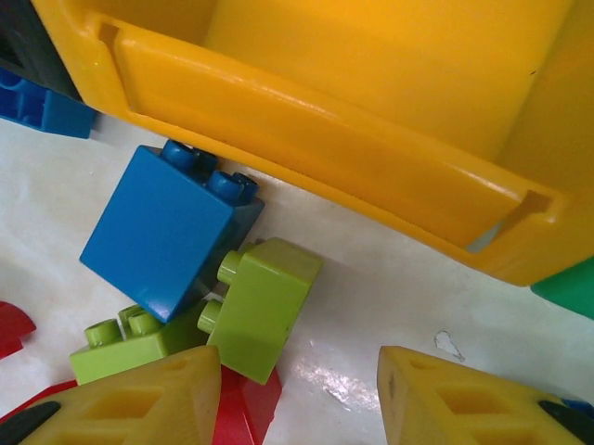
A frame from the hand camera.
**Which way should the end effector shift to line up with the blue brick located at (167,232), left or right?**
left

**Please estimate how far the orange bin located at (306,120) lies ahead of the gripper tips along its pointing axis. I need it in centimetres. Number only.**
0.9

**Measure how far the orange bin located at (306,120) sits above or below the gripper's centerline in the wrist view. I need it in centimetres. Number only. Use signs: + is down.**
-5.9

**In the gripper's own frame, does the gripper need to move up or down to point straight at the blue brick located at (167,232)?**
up

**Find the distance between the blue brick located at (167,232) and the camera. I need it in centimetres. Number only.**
9.8

